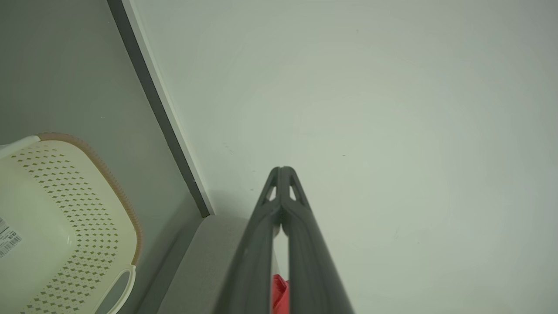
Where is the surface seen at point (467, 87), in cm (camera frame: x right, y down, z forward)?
(46.9, -20.7, 52.3)

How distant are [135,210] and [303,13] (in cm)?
67.3

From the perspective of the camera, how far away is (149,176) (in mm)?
641

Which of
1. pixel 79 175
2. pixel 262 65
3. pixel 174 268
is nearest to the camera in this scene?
pixel 79 175

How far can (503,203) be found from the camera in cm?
66.2

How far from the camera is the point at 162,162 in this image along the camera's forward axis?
0.699 m

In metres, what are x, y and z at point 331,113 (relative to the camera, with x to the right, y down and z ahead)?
(0.141, -0.160, 0.616)

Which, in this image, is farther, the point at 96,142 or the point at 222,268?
the point at 222,268

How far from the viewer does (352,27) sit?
0.496 metres

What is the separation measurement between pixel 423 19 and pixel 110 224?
811mm

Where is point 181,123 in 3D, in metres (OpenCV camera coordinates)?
(-0.322, -0.142, 0.657)

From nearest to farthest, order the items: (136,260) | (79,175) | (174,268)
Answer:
(79,175) < (136,260) < (174,268)

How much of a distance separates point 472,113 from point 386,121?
0.212m

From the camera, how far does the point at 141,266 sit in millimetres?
581

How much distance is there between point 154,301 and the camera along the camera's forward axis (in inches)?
22.98

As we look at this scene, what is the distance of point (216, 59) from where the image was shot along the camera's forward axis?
0.550m

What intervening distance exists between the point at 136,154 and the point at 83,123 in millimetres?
162

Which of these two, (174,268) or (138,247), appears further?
(174,268)

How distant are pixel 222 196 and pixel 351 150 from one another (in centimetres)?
50.5

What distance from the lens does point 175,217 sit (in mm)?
752

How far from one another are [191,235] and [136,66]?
0.583m

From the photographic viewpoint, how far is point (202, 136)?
0.677 m

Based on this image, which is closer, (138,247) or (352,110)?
(138,247)
